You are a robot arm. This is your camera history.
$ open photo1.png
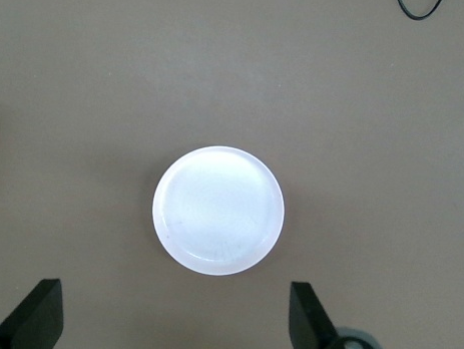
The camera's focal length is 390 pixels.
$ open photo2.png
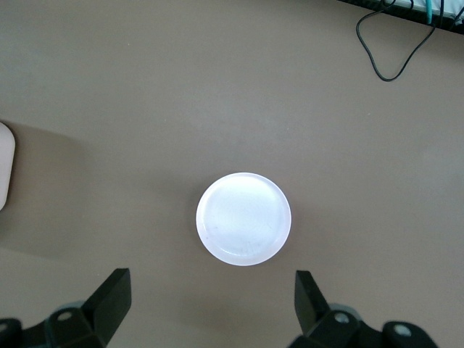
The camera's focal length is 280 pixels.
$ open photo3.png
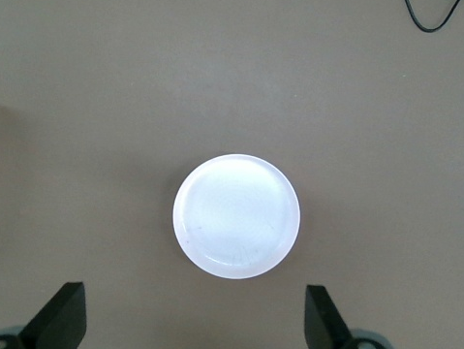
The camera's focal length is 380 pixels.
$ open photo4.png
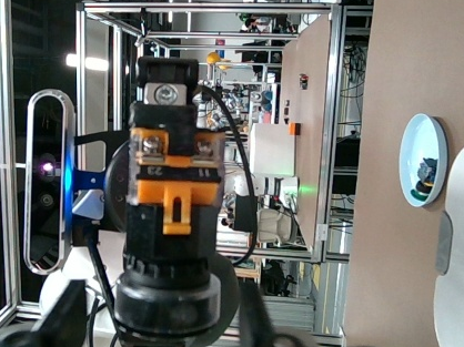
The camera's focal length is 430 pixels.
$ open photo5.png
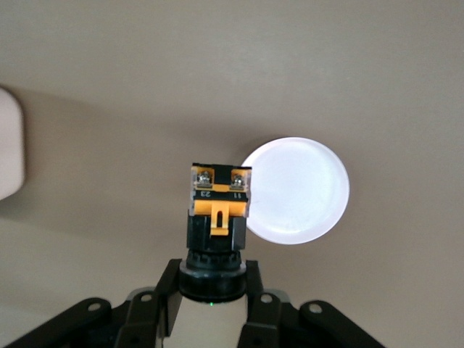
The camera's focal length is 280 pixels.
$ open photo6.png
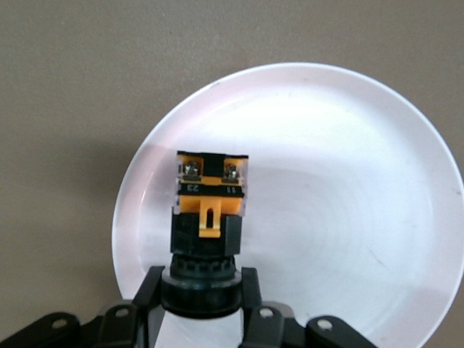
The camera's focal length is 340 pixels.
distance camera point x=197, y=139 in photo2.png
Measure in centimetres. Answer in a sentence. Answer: The scene depth at point x=197, y=139 in photo2.png is 55.2 centimeters.
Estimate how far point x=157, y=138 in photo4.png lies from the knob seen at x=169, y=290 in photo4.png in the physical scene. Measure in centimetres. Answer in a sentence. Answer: The straight-line distance between the knob seen at x=169, y=290 in photo4.png and point x=157, y=138 in photo4.png is 4.7 centimeters.
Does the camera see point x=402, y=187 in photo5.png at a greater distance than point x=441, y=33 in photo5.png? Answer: Yes.
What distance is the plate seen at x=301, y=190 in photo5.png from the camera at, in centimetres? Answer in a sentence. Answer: The plate seen at x=301, y=190 in photo5.png appears at a camera distance of 46.4 centimeters.
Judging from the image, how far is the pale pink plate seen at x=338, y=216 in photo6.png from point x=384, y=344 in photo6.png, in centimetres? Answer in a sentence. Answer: distance from the pale pink plate seen at x=338, y=216 in photo6.png to point x=384, y=344 in photo6.png is roughly 7.9 centimeters
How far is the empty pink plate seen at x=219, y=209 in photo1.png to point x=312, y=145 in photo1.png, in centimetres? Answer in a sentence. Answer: As the crow flies, the empty pink plate seen at x=219, y=209 in photo1.png to point x=312, y=145 in photo1.png is 16.0 centimeters.
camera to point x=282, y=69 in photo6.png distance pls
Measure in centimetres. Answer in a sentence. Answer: The depth of point x=282, y=69 in photo6.png is 16.3 centimeters.
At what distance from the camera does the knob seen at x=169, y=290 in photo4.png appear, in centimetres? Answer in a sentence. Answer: Relative to the camera, the knob seen at x=169, y=290 in photo4.png sits at a depth of 13.4 centimeters.
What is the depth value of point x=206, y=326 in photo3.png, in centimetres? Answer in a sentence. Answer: From where the picture was taken, point x=206, y=326 in photo3.png is about 58.6 centimeters away.
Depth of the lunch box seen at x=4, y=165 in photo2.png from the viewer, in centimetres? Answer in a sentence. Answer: Relative to the camera, the lunch box seen at x=4, y=165 in photo2.png sits at a depth of 53.6 centimeters.
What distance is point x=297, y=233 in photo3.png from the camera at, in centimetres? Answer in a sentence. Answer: The camera sees point x=297, y=233 in photo3.png at a depth of 57.0 centimeters.
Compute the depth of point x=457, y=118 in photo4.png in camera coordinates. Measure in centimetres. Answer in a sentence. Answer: Point x=457, y=118 in photo4.png sits 76.1 centimeters from the camera.
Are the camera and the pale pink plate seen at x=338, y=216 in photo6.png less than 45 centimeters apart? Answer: Yes.
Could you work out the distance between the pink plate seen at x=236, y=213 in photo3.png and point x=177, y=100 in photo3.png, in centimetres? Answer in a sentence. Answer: The pink plate seen at x=236, y=213 in photo3.png and point x=177, y=100 in photo3.png are 18.7 centimeters apart.
